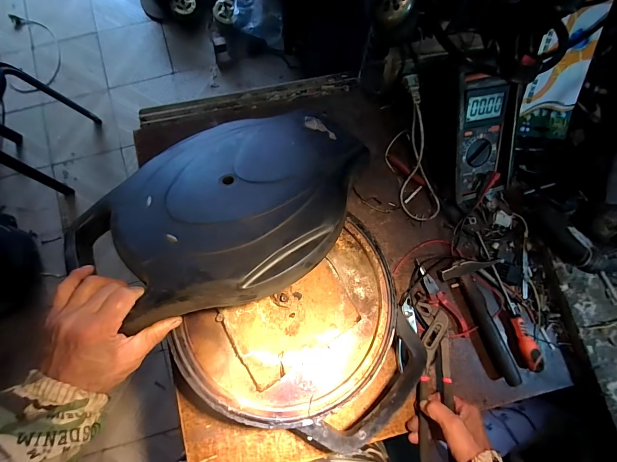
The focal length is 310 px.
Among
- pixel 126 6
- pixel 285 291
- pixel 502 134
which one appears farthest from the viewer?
pixel 126 6

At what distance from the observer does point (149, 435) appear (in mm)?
1177

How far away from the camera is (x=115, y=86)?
131.5 cm

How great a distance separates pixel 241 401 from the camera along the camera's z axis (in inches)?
15.37

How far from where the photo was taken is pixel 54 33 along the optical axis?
1324mm

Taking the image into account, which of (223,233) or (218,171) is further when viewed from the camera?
(218,171)

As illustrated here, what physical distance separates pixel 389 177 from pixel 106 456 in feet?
4.604

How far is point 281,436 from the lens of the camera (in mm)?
472

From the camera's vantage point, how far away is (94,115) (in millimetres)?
1221

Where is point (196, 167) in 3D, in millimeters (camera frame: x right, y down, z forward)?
(-159, -90, 432)

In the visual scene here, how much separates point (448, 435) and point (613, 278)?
0.384m

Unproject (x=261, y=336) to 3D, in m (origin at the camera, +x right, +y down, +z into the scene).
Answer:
(-0.061, 0.139, 0.402)

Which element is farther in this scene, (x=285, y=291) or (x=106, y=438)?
(x=106, y=438)

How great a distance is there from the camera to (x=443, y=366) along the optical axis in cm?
47.7

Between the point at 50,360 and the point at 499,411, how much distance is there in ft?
4.385

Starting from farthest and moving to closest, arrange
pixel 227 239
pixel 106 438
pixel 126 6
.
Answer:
pixel 126 6 > pixel 106 438 > pixel 227 239

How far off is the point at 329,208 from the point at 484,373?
401mm

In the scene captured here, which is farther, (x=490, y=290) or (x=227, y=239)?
(x=490, y=290)

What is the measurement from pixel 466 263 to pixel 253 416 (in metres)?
0.389

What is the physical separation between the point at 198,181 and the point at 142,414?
119.6 cm

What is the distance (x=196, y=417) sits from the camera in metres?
0.463

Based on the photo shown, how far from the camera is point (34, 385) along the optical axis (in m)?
0.289

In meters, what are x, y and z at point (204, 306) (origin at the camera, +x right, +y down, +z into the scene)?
(-0.118, 0.086, 0.347)
